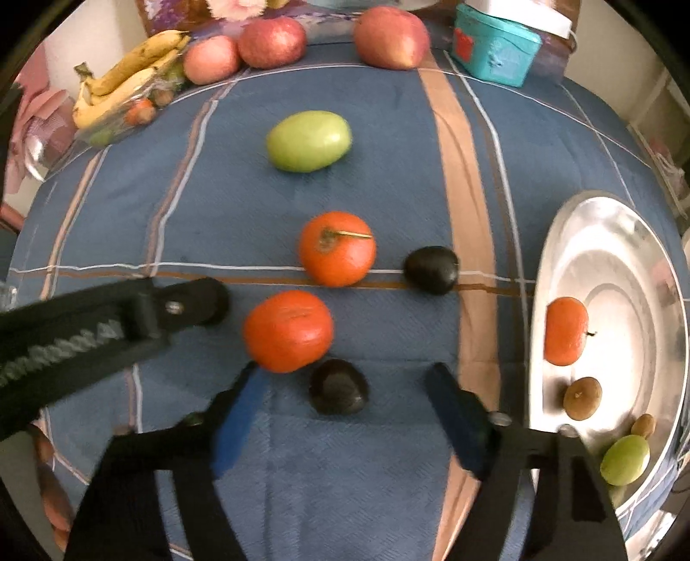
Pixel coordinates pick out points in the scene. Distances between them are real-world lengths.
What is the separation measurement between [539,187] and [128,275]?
30.7 centimetres

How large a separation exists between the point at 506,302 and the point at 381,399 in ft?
0.279

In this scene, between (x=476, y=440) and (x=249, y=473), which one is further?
(x=249, y=473)

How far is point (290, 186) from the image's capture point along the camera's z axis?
152 millimetres

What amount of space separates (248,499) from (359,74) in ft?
1.099

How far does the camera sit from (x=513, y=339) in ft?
0.394

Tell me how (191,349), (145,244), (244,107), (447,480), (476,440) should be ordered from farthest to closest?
(244,107)
(145,244)
(191,349)
(447,480)
(476,440)

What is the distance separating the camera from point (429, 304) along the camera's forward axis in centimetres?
12.8

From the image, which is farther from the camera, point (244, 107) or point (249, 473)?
point (244, 107)

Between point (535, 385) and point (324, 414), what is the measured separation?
0.094 m

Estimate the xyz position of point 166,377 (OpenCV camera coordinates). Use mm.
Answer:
(-107, 49, 128)

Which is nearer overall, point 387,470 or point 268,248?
point 387,470

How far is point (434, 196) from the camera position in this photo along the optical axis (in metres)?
0.142

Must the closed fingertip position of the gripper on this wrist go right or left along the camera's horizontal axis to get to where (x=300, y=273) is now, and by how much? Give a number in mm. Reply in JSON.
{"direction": "left", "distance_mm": 24}

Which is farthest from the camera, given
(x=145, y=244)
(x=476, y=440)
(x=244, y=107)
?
(x=244, y=107)

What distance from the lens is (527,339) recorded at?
0.392 ft

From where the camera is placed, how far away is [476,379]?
0.117 metres

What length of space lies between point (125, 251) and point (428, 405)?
0.768 ft

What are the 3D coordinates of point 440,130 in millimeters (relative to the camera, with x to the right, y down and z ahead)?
(69, -118, 152)

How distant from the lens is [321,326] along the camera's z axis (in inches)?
4.12

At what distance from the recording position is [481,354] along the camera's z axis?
12.0 cm

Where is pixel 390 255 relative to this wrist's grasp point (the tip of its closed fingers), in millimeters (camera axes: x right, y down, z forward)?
(23, -58, 7)

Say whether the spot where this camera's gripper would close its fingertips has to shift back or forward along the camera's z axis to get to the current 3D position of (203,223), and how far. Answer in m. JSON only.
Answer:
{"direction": "forward", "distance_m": 0.023}

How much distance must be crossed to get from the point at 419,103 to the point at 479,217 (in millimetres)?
111

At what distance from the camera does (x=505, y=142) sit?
14.8 centimetres

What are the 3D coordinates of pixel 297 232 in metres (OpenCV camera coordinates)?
(-0.026, -0.036, 0.144)

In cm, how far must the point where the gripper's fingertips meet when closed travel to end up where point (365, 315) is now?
2.9
